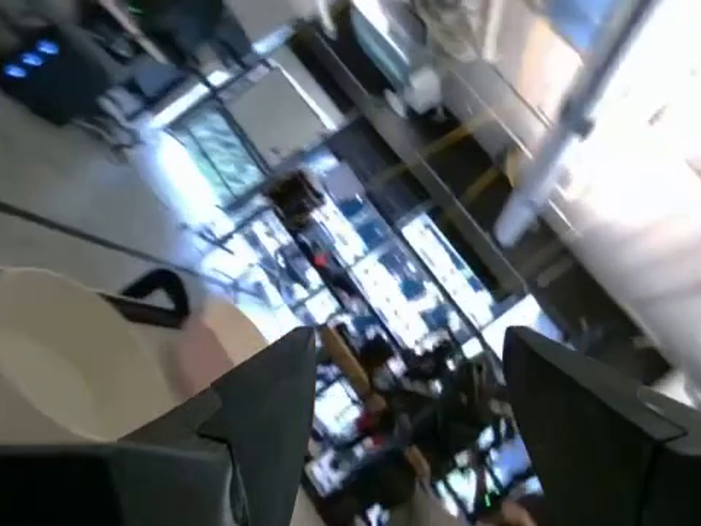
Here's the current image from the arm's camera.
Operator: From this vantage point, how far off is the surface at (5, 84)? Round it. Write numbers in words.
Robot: Two hundred sixty-two centimetres
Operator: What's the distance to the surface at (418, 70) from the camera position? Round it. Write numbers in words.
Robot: Three hundred ninety-five centimetres
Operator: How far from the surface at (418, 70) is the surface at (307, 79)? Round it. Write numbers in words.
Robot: One hundred two centimetres
